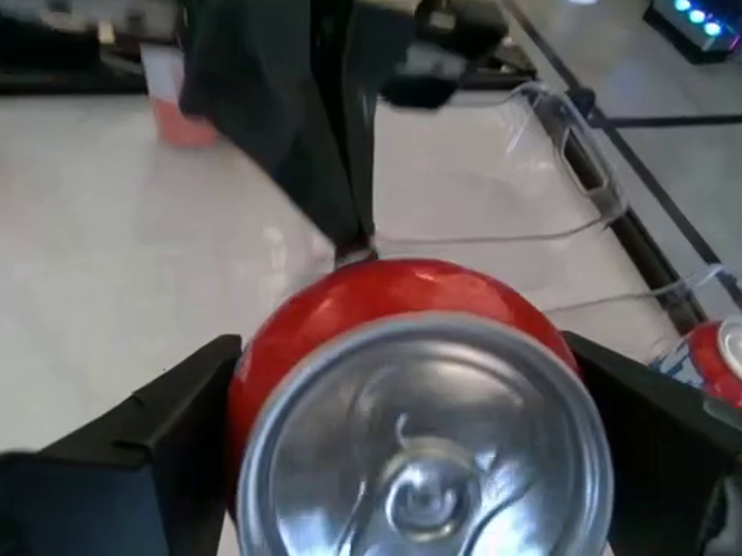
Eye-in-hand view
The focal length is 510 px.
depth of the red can 7.4 centimetres
